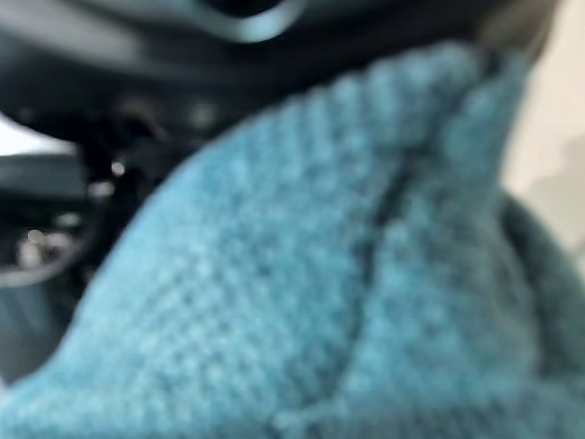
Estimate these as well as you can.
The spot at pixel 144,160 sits 6.8 cm from the camera.
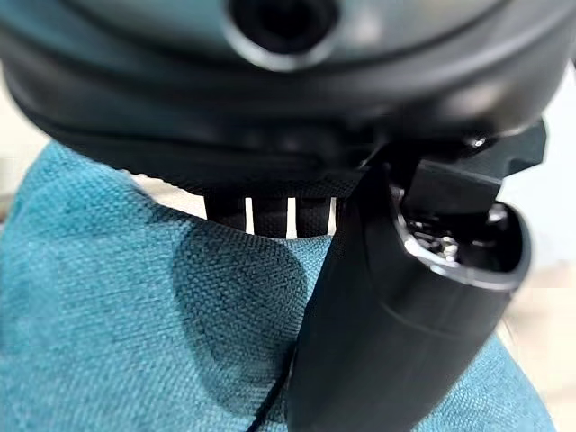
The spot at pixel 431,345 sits 6.0 cm from the camera.
